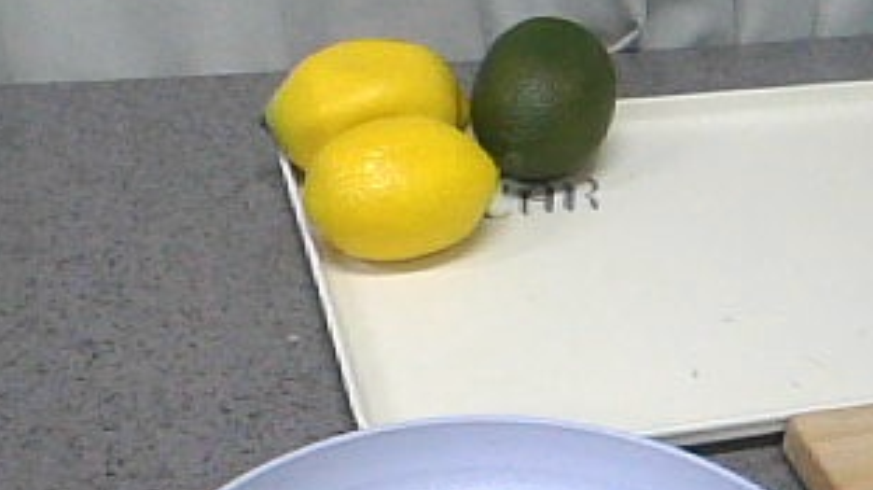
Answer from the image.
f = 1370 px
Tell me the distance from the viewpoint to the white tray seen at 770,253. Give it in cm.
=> The camera is separated from the white tray seen at 770,253 by 60.2 cm.
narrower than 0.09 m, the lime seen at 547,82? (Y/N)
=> Y
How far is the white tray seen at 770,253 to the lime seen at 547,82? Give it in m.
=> The distance from the white tray seen at 770,253 to the lime seen at 547,82 is 0.124 m.
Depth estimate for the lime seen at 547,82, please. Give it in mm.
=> The lime seen at 547,82 is at a depth of 607 mm.
